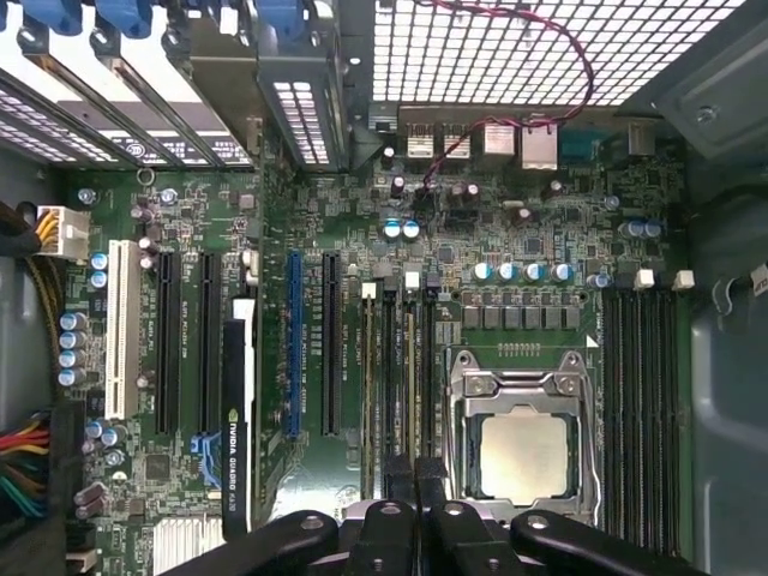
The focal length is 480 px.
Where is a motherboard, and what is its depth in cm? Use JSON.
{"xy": [294, 333], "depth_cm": 23.4}
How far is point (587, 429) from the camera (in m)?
0.239
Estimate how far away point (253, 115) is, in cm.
17.4
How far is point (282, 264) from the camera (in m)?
0.202
